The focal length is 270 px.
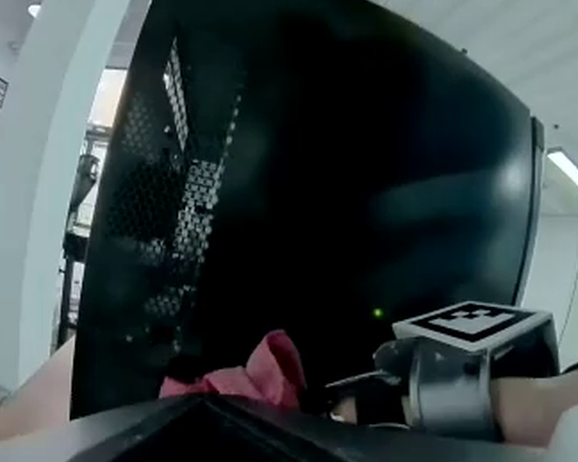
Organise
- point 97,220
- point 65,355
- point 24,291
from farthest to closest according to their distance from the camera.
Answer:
point 24,291 → point 65,355 → point 97,220

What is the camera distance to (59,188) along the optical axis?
71.2 centimetres

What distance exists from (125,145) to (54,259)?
0.975 m

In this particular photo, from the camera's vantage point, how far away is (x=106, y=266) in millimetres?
140

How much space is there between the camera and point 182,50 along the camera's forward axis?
0.504 feet

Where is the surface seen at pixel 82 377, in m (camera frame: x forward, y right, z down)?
(0.130, -0.135, 0.101)

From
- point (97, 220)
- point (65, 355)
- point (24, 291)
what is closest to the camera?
point (97, 220)

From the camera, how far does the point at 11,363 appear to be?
53.9 centimetres

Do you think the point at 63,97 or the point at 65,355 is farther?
the point at 63,97

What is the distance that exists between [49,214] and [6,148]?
0.927ft

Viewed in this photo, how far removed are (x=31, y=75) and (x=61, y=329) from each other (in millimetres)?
1342

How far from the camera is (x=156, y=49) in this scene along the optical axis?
0.473ft

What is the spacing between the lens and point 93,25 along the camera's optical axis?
67.0cm

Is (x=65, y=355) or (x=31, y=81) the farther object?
(x=31, y=81)

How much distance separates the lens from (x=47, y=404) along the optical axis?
0.769ft

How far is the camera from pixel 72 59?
2.029ft

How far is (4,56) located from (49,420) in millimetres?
8473

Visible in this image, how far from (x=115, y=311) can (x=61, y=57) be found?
0.998 meters

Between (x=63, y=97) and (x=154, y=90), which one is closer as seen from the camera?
(x=154, y=90)

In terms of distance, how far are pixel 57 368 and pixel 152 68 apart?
508 millimetres

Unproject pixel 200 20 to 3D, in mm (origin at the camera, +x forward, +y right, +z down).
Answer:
(152, -48, -143)

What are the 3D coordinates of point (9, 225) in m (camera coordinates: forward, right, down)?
(0.561, -0.873, -0.045)

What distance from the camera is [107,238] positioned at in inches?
5.51
